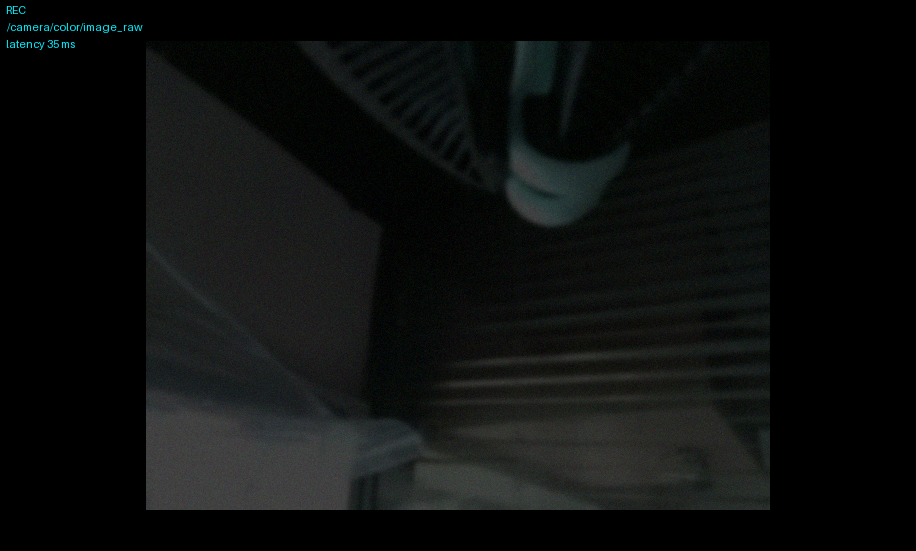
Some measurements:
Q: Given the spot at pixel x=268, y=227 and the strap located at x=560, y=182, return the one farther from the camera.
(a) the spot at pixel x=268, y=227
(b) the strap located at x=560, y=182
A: (a) the spot at pixel x=268, y=227
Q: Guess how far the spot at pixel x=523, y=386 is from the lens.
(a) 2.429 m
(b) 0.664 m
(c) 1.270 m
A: (b) 0.664 m
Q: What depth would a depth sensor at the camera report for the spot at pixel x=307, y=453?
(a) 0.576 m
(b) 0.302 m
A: (a) 0.576 m
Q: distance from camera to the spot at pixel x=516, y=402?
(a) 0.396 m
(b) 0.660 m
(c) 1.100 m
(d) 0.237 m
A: (b) 0.660 m
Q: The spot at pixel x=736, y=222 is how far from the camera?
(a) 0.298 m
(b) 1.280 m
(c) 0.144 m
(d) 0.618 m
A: (d) 0.618 m
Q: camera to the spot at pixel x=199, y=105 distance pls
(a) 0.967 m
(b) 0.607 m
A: (b) 0.607 m
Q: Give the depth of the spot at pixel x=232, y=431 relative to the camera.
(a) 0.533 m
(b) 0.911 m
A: (a) 0.533 m
